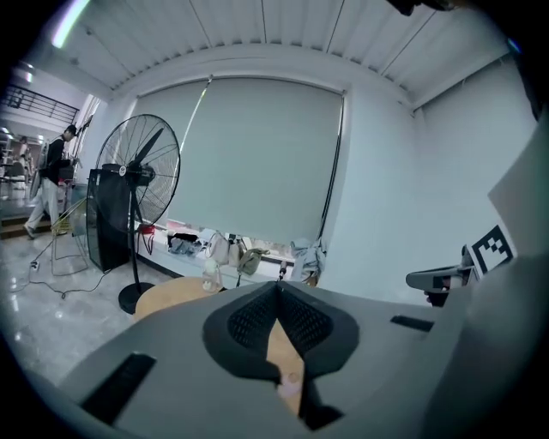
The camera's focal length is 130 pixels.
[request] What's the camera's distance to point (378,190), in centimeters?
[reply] The camera is 101.9 cm from point (378,190).
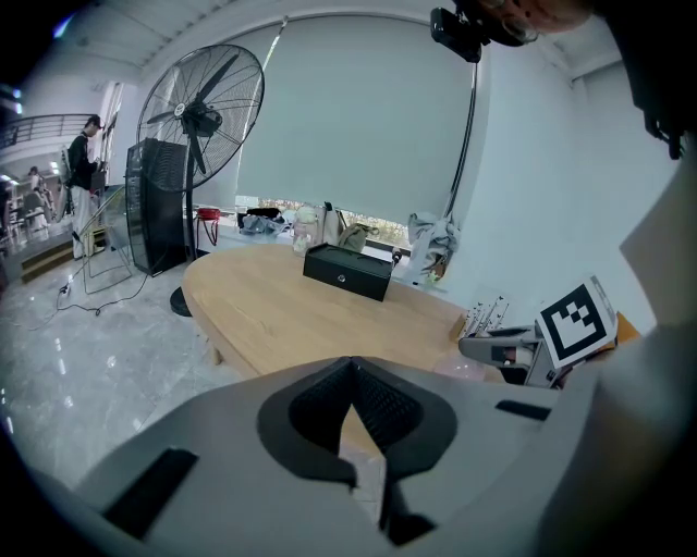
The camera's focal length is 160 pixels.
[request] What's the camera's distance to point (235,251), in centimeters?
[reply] The camera is 52.5 cm from point (235,251).
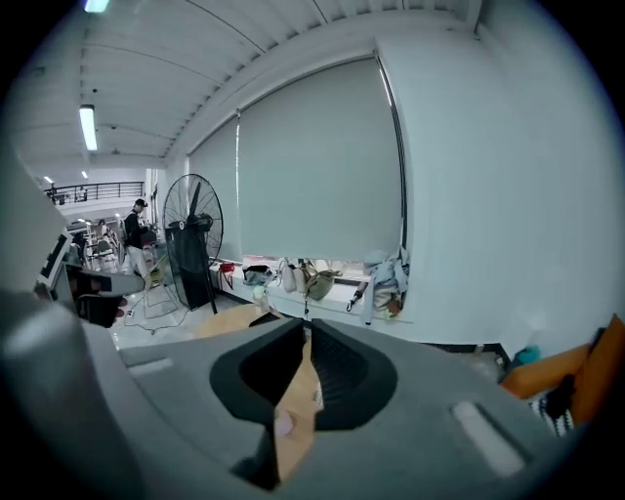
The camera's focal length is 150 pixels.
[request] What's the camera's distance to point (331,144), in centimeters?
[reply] The camera is 107.5 cm from point (331,144).
